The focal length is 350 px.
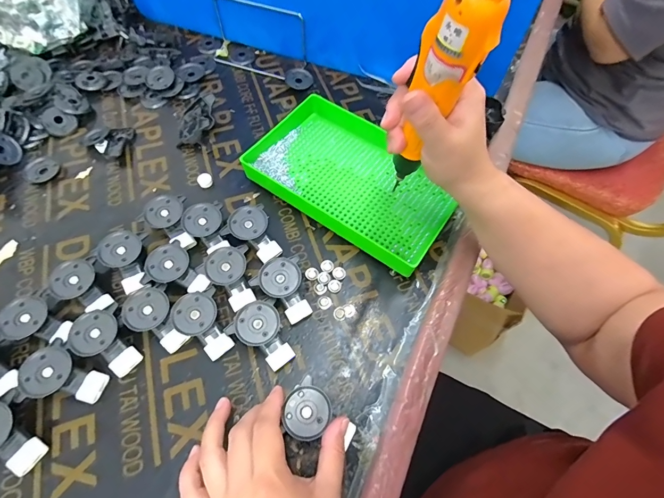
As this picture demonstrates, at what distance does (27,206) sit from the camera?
1.433 ft

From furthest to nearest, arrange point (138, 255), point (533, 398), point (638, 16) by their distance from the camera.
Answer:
point (533, 398) → point (638, 16) → point (138, 255)

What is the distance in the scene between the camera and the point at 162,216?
1.313ft

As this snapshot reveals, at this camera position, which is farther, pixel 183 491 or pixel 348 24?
pixel 348 24

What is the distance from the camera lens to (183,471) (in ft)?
0.889

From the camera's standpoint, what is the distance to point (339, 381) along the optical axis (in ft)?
1.129

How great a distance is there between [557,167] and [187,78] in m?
0.810

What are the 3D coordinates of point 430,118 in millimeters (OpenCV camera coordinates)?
(74, -99, 266)

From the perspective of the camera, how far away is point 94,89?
52.8cm

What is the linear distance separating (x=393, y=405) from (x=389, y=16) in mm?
457

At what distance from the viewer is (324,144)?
1.555 feet

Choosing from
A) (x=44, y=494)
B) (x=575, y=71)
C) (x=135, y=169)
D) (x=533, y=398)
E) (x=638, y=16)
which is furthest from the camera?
(x=533, y=398)

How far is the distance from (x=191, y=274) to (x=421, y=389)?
0.860 ft

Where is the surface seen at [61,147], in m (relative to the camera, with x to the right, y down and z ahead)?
(-0.366, -0.138, 0.479)

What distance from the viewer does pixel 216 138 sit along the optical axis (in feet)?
1.613

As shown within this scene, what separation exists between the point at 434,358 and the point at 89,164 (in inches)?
19.42

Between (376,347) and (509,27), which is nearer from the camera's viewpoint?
(376,347)

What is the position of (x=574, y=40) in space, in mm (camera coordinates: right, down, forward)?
(514, -442, 746)

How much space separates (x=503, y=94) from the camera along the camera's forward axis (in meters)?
0.536

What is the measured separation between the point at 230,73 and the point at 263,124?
12.8 centimetres

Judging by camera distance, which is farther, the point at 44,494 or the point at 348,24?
the point at 348,24

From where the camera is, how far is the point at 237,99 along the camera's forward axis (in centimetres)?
52.8

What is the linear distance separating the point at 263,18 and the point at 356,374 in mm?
520
